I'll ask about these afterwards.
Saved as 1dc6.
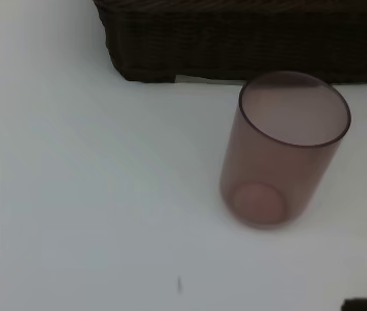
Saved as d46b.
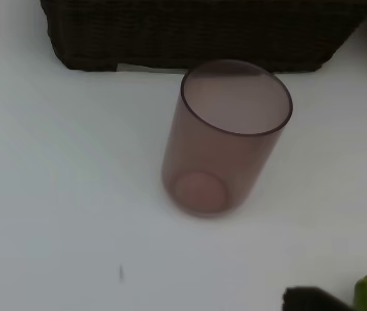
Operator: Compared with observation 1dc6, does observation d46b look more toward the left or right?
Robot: right
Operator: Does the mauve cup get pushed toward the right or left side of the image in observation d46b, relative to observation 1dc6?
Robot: left
